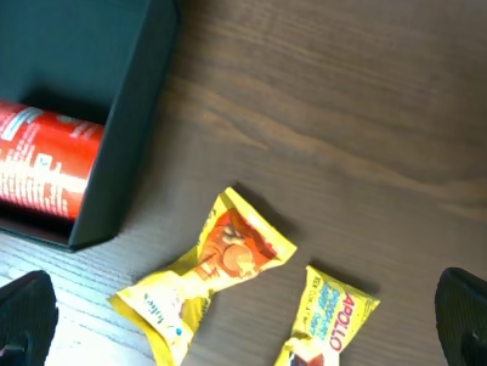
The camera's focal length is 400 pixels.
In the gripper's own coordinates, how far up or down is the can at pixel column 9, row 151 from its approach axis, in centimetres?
Down 2.2cm
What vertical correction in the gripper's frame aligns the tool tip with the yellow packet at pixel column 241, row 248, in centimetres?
Down 9.4cm
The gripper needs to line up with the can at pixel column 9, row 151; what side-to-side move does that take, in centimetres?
Left 13.6cm
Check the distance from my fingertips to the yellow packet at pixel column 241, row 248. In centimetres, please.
17.0cm
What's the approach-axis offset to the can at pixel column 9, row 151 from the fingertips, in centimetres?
13.7cm
